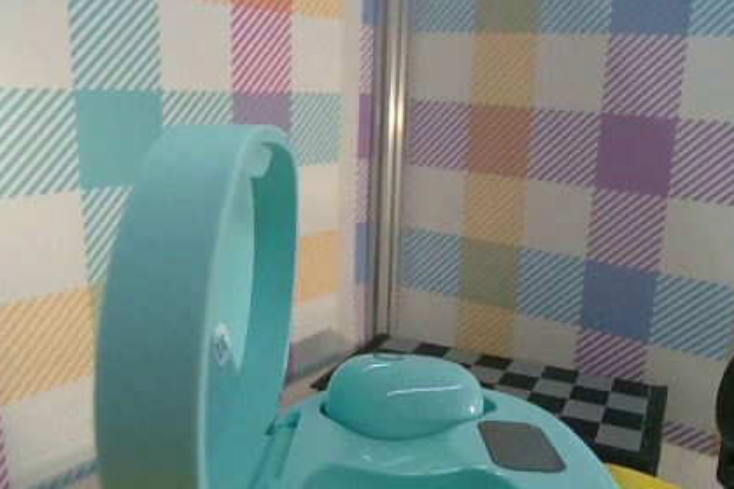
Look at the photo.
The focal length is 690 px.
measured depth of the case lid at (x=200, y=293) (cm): 5
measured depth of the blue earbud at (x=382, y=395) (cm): 8
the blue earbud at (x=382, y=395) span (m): 0.02
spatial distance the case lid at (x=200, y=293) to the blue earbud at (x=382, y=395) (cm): 4
